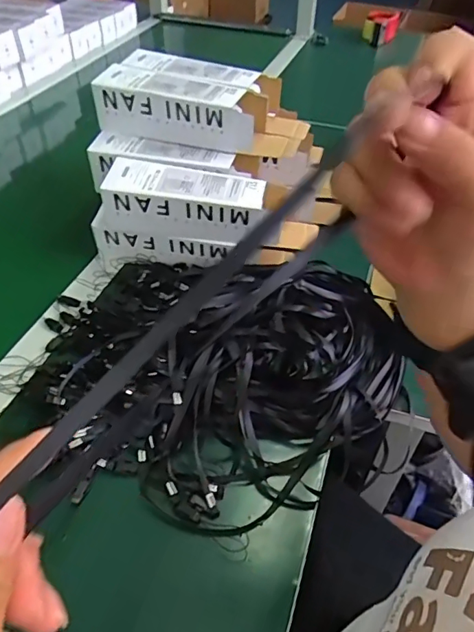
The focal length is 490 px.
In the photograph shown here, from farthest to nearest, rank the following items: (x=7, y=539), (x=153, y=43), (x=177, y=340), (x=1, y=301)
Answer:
(x=153, y=43) → (x=1, y=301) → (x=177, y=340) → (x=7, y=539)

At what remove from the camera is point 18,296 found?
3.590 ft

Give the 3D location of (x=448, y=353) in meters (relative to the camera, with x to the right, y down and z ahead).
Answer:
(0.117, 0.021, 0.270)

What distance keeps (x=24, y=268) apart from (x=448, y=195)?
1043mm

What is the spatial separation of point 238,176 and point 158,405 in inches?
10.79

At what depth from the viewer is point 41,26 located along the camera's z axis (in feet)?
3.316

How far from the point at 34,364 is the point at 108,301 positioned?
0.105 meters

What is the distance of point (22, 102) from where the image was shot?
104.0cm

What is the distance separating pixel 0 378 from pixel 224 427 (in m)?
0.227

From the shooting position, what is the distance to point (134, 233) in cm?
57.1

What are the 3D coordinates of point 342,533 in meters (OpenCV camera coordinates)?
(0.125, 0.259, 0.578)

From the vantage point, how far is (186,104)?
54.9 cm

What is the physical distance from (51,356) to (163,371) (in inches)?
5.09

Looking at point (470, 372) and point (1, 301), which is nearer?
point (470, 372)

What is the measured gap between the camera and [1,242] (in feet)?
3.377

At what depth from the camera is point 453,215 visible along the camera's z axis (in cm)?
20.7

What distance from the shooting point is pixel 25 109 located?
1.070m

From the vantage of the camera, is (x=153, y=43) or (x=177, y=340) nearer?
(x=177, y=340)

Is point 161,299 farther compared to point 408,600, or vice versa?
point 161,299

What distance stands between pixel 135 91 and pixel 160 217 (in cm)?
15.2

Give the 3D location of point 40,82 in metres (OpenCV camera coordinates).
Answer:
(-0.436, -0.518, 1.076)

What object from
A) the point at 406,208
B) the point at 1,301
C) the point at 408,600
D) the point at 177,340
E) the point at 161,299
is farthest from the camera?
the point at 1,301

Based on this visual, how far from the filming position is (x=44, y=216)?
3.503 feet
